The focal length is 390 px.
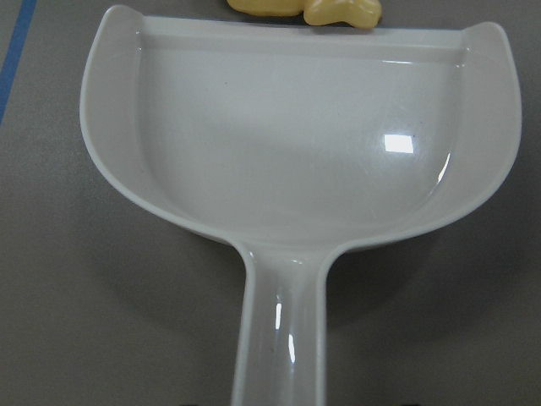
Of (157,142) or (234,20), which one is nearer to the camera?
(157,142)

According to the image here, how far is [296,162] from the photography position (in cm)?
22.8

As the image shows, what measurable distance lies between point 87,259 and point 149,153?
6.9cm

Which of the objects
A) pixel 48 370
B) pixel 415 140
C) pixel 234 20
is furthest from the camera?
pixel 234 20

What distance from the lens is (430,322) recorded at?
0.200m

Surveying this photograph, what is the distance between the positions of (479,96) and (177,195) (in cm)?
18.3

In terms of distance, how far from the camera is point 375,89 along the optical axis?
0.790 ft

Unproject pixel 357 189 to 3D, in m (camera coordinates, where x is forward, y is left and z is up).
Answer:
(0.221, -0.048, 0.009)

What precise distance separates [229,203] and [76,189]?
9.1 centimetres

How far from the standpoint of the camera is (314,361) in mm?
156

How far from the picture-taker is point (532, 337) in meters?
0.196

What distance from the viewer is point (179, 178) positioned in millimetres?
228

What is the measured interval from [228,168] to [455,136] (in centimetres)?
13.2

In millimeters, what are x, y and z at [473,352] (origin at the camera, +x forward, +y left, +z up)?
(195, -101, -73)

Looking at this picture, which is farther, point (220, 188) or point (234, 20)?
point (234, 20)

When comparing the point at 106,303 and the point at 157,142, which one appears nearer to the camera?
the point at 106,303

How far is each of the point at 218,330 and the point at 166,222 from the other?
6.6 centimetres

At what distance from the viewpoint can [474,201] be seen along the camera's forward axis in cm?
17.0

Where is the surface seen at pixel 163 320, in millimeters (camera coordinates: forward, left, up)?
(205, 56, -60)

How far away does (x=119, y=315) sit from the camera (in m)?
0.207

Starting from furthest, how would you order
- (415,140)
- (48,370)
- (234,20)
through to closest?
1. (234,20)
2. (415,140)
3. (48,370)

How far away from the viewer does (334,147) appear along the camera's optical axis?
0.755ft

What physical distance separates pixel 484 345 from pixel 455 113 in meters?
0.129
